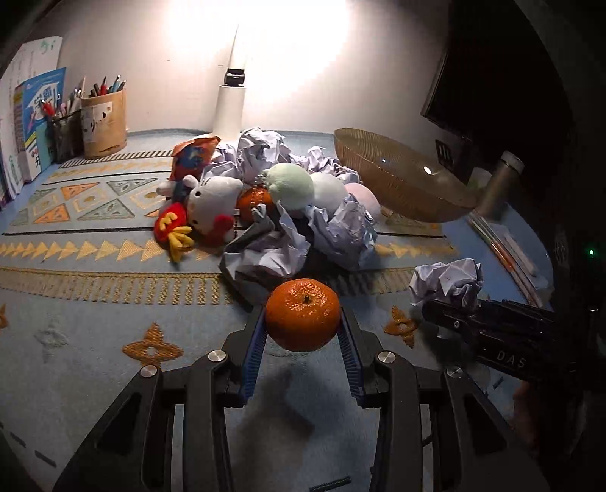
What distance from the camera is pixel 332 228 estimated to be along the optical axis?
0.168m

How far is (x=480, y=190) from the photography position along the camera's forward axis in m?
0.483

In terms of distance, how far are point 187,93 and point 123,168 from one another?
195 millimetres

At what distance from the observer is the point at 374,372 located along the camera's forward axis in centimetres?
6.9

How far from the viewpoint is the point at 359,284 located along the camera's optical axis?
0.211 m

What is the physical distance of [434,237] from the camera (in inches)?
12.47

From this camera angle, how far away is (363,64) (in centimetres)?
35.6

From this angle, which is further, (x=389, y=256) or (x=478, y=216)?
(x=478, y=216)

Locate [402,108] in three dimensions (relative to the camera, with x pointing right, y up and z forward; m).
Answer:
(0.242, 0.342, 0.437)

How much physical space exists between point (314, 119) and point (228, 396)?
497 mm

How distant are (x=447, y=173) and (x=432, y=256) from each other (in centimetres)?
23.2

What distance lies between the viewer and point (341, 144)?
0.960 feet

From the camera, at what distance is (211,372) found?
0.215ft

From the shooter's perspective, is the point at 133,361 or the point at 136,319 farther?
the point at 136,319

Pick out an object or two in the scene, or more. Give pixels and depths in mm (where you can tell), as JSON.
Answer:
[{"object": "pen holder", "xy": [103, 125]}, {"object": "Hello Kitty plush", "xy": [210, 206], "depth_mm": 180}, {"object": "mandarin orange", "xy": [302, 314], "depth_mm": 101}, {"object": "patterned tablecloth", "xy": [94, 273]}]

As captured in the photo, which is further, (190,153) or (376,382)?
(190,153)

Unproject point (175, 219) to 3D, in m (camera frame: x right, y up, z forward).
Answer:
(-0.110, 0.029, 0.184)

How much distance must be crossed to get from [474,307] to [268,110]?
0.461 meters
